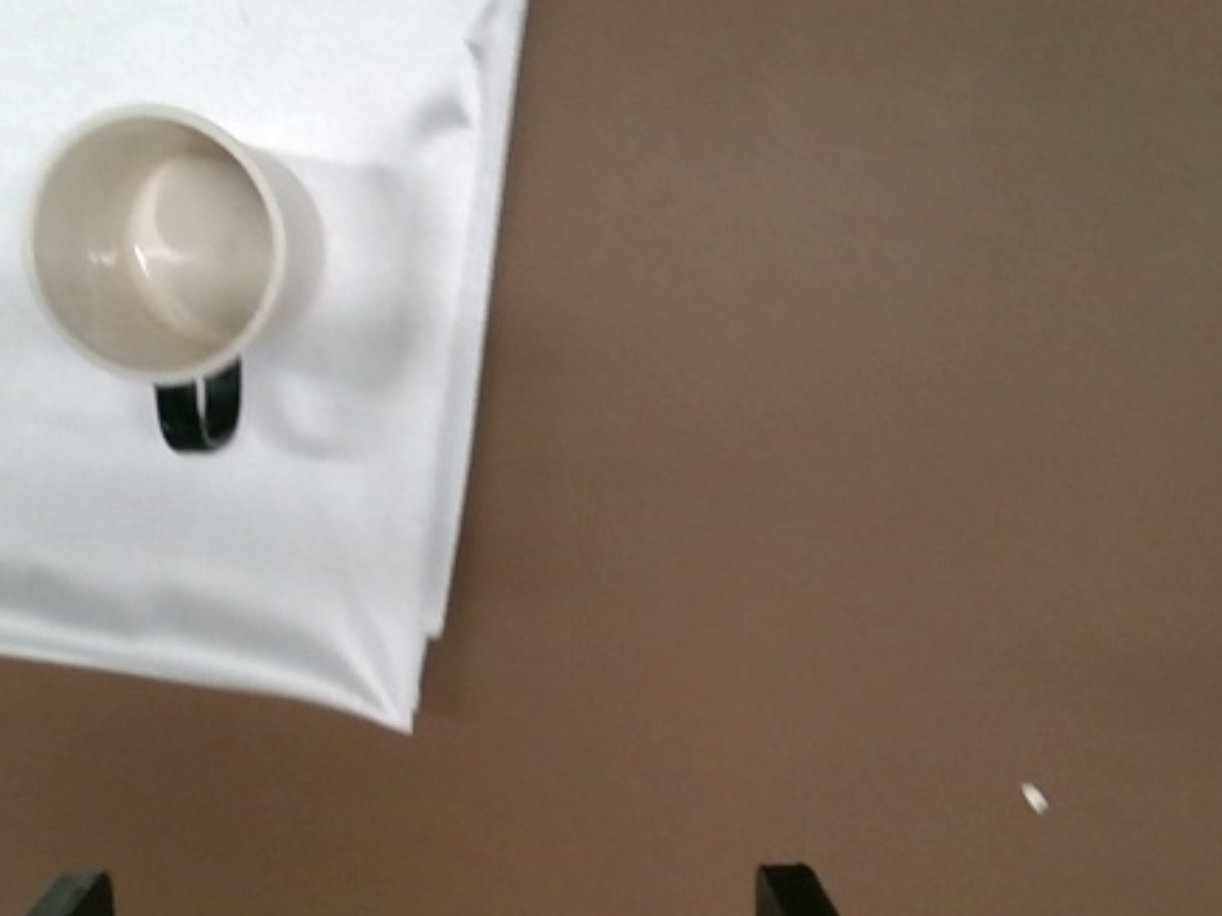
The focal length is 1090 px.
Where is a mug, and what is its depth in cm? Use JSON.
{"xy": [158, 229], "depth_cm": 45.8}
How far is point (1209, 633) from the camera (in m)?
0.473
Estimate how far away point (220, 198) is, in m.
0.454
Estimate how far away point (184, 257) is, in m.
0.460
